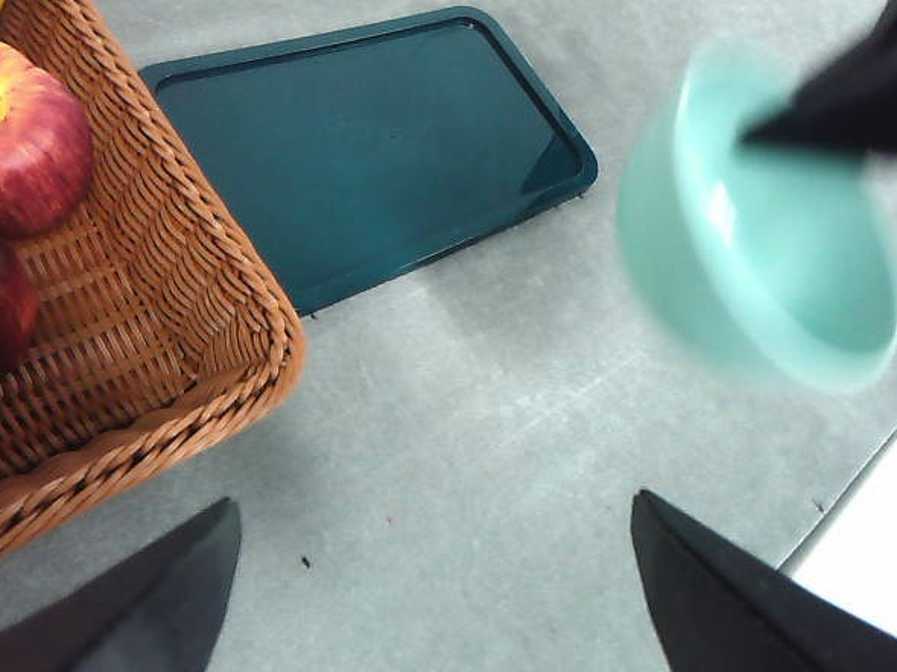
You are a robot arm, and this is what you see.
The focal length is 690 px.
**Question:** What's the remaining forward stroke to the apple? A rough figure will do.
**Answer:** 16 cm

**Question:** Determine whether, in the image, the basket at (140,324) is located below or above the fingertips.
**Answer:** Above

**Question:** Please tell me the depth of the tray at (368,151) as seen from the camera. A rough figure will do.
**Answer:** 41 cm

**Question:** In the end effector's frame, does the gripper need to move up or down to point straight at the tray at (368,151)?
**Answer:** Up

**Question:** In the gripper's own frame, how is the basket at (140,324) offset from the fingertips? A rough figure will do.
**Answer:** Left by 14 cm, down by 3 cm and forward by 19 cm

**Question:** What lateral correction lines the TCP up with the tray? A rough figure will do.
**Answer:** Left by 4 cm

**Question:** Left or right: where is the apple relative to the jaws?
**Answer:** Left

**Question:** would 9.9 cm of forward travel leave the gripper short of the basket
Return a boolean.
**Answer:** True

